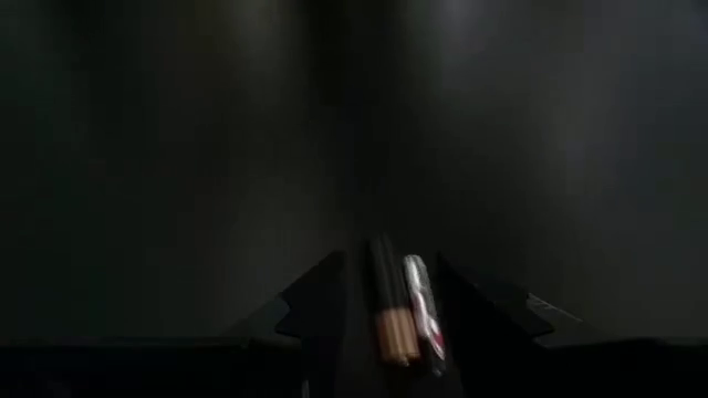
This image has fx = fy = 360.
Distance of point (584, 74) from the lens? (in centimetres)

24.3cm

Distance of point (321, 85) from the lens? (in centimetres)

21.5cm

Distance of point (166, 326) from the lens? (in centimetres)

13.5cm

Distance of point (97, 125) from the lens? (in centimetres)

18.6cm

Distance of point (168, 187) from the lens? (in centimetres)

16.9cm

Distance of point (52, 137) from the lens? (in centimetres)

18.0cm

